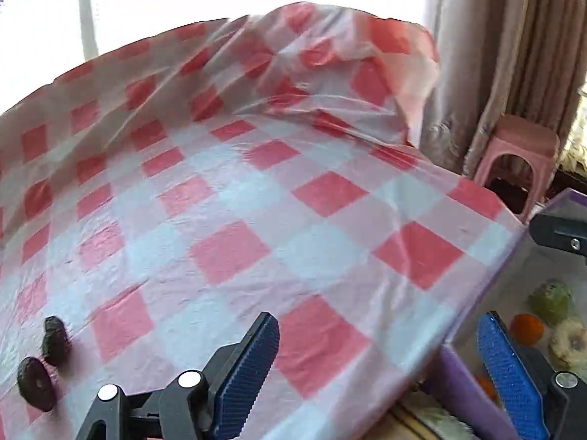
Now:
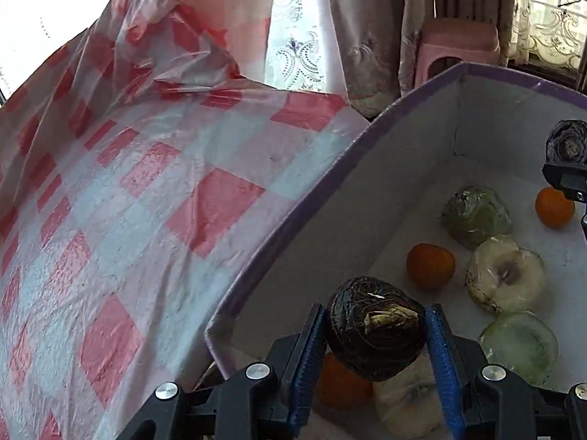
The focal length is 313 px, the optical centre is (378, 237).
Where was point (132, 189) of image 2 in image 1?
[316, 207]
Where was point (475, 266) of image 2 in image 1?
[557, 334]
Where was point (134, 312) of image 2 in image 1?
[351, 316]
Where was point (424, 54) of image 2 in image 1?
[492, 147]
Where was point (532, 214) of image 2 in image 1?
out of view
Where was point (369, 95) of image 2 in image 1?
hidden
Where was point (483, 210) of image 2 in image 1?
[563, 297]
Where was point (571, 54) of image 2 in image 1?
out of view
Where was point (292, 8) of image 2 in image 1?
hidden
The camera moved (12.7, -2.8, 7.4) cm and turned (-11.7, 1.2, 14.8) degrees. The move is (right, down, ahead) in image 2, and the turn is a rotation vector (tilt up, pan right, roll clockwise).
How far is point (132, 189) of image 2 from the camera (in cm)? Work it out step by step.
In image 1: (316, 207)
Lens distortion: too large to triangulate
Depth ≈ 19.7 cm
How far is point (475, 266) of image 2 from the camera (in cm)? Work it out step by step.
In image 1: (557, 334)
Lens distortion: too large to triangulate
Depth ≈ 22.6 cm
